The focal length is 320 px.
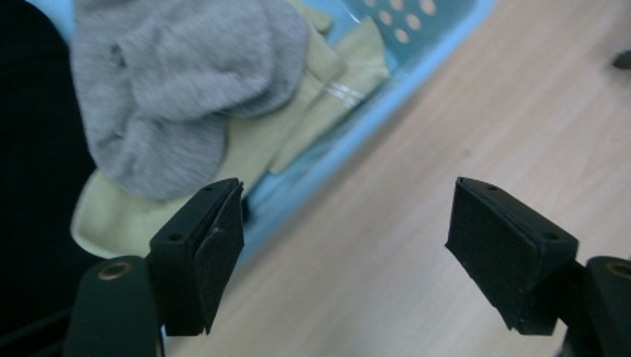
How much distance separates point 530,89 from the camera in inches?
9.43

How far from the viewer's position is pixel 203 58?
16.2 centimetres

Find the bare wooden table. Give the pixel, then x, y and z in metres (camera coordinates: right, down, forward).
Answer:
(476,112), at (0.116, -0.048, 0.231)

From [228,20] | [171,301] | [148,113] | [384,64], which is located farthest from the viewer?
[384,64]

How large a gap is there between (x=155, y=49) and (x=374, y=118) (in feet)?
0.41

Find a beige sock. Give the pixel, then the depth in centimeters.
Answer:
[298,119], 18.8 centimeters

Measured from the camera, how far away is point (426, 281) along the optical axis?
0.726 feet

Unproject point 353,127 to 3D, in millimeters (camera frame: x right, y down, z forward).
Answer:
(15, -21, 133)

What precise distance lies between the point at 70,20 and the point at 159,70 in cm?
7.4

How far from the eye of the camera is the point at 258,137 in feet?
0.62

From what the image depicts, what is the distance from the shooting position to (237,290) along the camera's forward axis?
0.657 ft

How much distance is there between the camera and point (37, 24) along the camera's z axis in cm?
17.7

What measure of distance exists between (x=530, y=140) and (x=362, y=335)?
18.6 centimetres

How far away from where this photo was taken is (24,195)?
171 millimetres

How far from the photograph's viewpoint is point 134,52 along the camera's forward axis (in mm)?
173

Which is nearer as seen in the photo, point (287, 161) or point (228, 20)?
point (228, 20)

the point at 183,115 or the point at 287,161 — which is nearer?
the point at 183,115

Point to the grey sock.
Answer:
(179, 82)

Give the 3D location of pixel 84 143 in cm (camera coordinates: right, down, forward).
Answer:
(-12.9, -2.0, 17.8)
